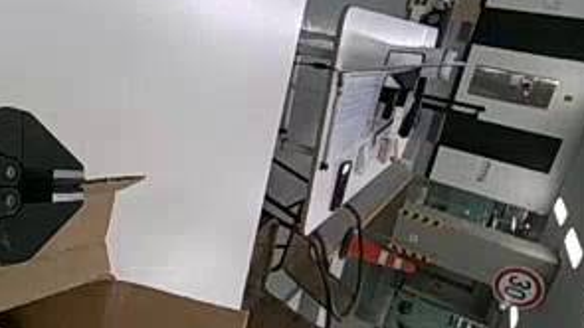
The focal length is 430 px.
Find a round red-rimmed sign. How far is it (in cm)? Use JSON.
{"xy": [519, 281], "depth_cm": 429.0}
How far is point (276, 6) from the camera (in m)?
0.472
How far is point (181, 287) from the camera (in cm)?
49.4
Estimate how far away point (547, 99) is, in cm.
855.8
